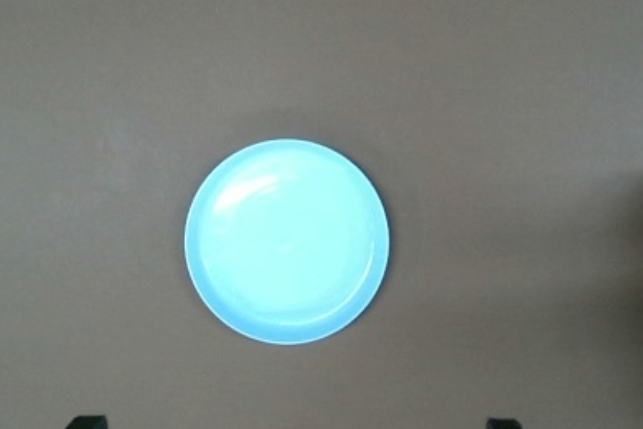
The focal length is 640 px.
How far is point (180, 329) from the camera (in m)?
0.599
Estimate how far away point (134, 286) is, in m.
0.599
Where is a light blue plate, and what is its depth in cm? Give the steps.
Location: (287, 241)
Opposite edges: (287, 139), (287, 344)
Span in the image = 344 - 139 = 205 px
Real span: about 18.6 cm
Distance = focal length * real span / span in the image = 640 * 18.6 / 205 = 58.1 cm
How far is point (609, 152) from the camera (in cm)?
58.9
